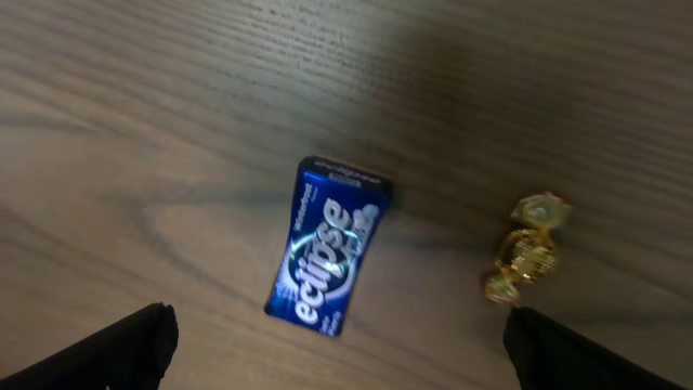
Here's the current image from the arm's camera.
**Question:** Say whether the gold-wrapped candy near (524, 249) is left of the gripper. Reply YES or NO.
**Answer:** NO

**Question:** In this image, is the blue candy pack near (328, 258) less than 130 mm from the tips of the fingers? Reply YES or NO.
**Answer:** YES

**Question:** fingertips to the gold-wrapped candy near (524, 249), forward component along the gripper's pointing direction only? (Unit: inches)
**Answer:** 1.9 in

